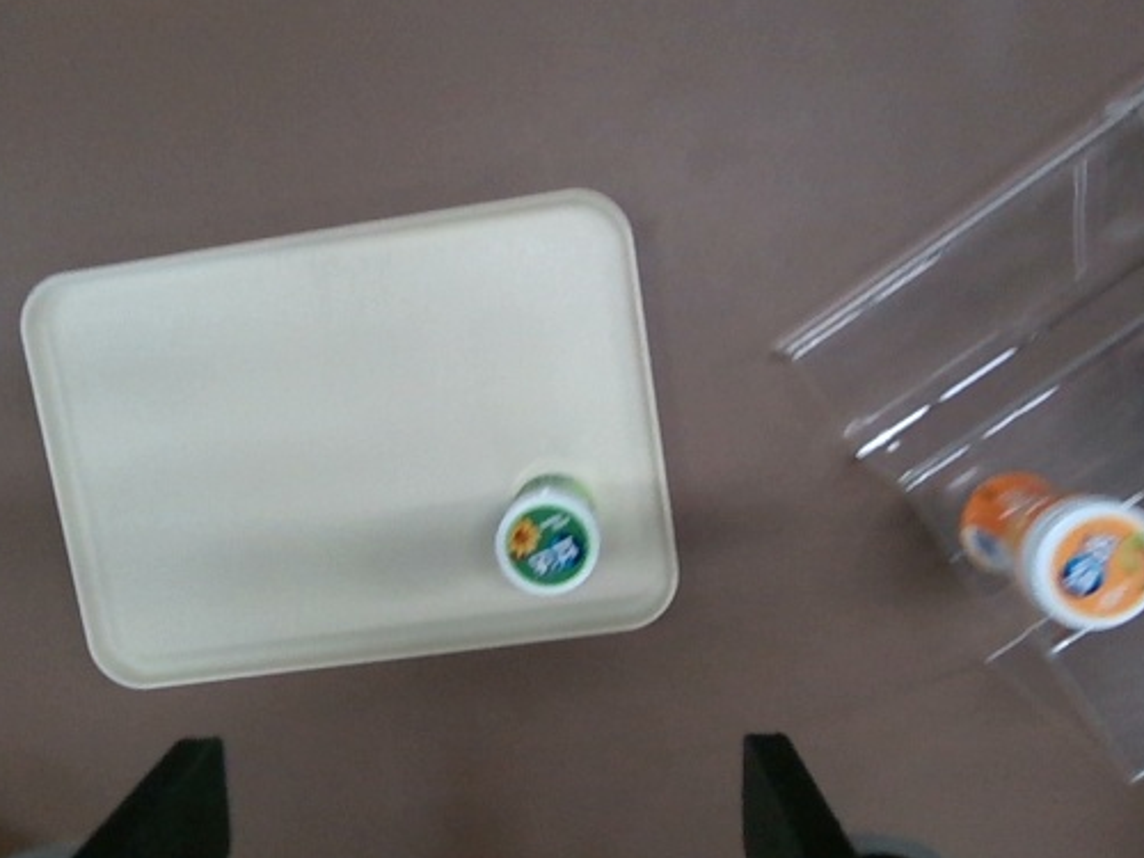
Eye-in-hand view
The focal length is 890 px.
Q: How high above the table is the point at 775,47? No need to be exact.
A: 0in
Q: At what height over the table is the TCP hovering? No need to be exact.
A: 15in
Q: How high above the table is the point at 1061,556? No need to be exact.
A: 7in
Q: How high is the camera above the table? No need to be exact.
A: 21in
